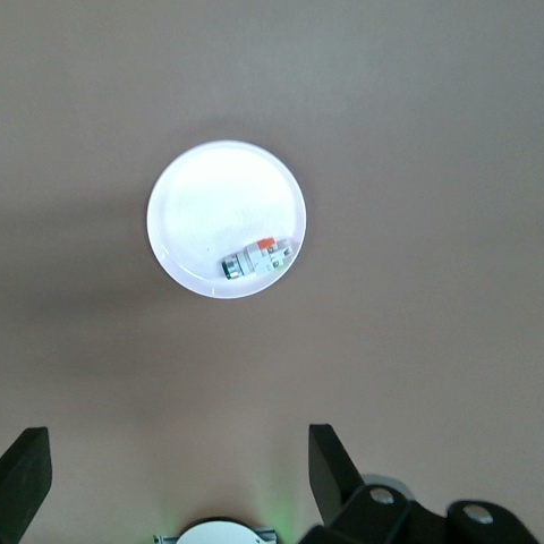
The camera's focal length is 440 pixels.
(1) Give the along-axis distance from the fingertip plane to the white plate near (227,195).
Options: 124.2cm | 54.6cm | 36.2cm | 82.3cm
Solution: 36.2cm
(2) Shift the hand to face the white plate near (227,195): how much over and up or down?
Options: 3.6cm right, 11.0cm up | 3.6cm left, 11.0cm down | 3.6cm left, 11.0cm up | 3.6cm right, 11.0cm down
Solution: 3.6cm right, 11.0cm up
